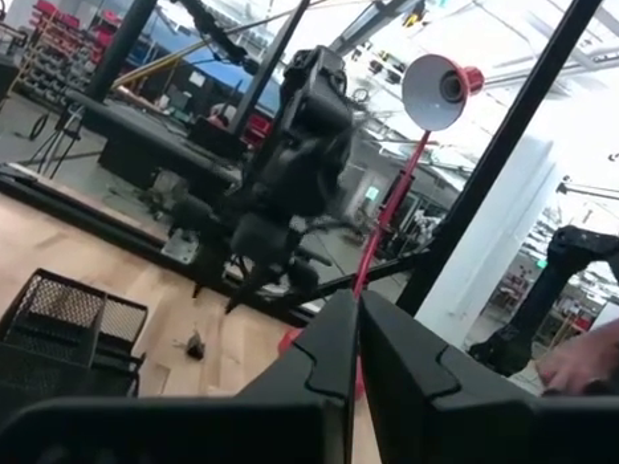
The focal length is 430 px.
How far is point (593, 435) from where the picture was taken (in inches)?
1.36

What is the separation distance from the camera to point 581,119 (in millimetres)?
3741

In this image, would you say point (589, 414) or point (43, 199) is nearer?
point (589, 414)

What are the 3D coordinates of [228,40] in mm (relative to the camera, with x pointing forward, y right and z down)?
(1263, -237, -563)

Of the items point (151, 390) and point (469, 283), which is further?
point (469, 283)

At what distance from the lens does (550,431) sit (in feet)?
0.11

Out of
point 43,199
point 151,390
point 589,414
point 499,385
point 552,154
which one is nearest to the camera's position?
point 589,414

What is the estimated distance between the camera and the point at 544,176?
12.297 ft

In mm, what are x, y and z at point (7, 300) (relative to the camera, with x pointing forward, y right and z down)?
(402, -282, 64)

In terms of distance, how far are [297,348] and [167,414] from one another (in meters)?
0.04

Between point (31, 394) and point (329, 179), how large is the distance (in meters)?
0.28

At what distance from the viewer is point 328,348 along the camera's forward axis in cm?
7.3

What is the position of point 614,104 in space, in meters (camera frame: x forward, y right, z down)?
(3.641, 2.653, -1.114)

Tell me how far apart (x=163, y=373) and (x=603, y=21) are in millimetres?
3996

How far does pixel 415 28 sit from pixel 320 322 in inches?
170.07

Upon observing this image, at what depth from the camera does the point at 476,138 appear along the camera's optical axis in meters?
4.12

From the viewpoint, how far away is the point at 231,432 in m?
0.04

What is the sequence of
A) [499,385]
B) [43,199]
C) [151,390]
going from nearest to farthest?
[499,385]
[151,390]
[43,199]

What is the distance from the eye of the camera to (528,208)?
12.397 feet

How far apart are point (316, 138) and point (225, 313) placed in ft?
1.01

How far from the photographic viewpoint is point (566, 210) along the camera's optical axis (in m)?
4.39

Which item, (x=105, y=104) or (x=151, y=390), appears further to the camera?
(x=105, y=104)
